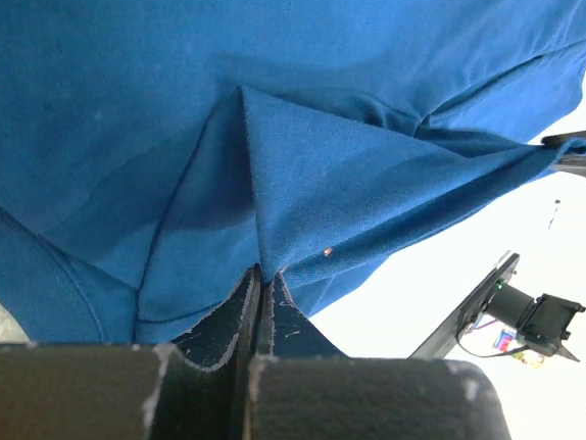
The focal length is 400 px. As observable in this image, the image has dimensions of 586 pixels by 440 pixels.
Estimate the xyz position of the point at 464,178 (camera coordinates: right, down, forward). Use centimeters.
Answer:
(7.6, -1.8, 17.9)

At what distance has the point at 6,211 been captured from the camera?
0.389ft

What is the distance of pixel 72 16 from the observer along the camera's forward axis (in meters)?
0.111

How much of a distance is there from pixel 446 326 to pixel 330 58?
51.9cm

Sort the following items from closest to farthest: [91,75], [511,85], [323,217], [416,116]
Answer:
[91,75]
[323,217]
[416,116]
[511,85]

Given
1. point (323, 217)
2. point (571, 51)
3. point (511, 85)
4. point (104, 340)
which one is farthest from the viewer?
point (571, 51)

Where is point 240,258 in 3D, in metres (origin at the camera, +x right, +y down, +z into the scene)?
(-0.026, 0.019, 0.199)

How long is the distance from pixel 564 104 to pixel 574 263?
0.480 metres

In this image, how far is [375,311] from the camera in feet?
1.244

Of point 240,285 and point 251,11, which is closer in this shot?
point 240,285

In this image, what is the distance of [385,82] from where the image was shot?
223 mm

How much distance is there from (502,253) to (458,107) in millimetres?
445

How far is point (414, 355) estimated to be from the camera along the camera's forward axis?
1.779ft

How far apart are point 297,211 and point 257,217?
1.5 cm

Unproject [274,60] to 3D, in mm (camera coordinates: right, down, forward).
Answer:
(-8, -65, 166)

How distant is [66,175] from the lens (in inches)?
4.97

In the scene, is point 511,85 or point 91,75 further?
point 511,85

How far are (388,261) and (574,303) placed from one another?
16.82 inches

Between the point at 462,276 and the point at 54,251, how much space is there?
52.1cm

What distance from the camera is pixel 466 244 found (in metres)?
0.488

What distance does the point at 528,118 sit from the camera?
0.445 meters

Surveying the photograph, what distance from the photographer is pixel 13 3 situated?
100mm

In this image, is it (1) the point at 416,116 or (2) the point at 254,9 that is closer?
(2) the point at 254,9
